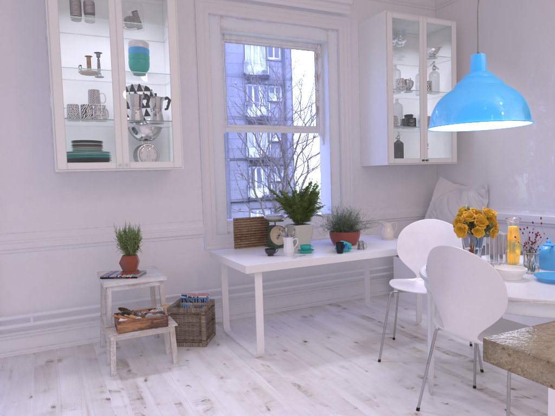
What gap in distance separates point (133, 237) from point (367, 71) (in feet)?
8.44

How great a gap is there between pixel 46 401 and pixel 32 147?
5.56 ft

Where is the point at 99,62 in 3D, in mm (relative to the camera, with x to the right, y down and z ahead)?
(-1150, -943, 3114)

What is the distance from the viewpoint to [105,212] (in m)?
3.55

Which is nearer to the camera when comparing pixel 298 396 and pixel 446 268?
pixel 446 268

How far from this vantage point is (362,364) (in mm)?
2932

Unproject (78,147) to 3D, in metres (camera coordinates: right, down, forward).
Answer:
(-1.28, -0.39, 3.08)

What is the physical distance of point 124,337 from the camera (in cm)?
290

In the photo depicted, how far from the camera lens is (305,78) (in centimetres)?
439

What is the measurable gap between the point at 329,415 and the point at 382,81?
9.42 feet

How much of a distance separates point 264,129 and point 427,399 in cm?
258

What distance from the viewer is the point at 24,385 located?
2.78m

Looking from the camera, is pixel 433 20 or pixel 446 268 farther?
pixel 433 20

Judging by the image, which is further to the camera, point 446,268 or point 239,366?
point 239,366

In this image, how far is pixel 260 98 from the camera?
13.8 ft

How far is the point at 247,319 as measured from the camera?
3931 mm

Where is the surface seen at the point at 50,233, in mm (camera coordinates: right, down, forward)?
(-1599, 181, 3387)

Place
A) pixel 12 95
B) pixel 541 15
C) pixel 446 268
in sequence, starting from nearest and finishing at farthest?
1. pixel 446 268
2. pixel 12 95
3. pixel 541 15

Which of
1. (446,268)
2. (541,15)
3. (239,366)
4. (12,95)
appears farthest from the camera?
(541,15)

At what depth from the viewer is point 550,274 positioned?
2.35 meters

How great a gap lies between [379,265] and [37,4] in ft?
11.7

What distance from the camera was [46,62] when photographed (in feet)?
10.9

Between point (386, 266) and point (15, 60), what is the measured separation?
3.51 metres
